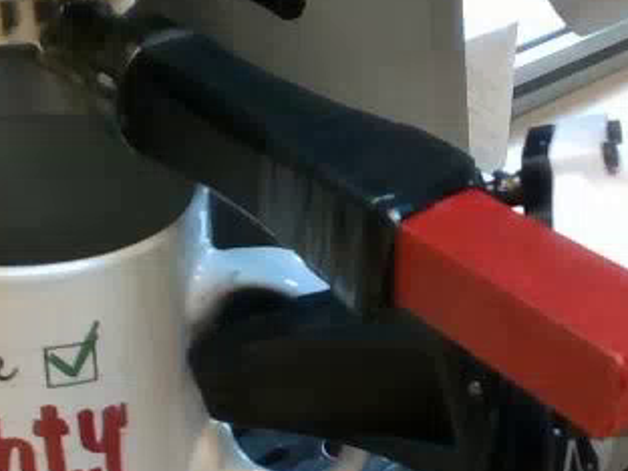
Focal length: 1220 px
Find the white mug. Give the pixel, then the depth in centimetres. (21, 369), 27.3cm
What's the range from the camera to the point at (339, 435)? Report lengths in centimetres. 26.9cm
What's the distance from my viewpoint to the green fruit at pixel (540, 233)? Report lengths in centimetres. I can't tell, because I don't see any green fruit.
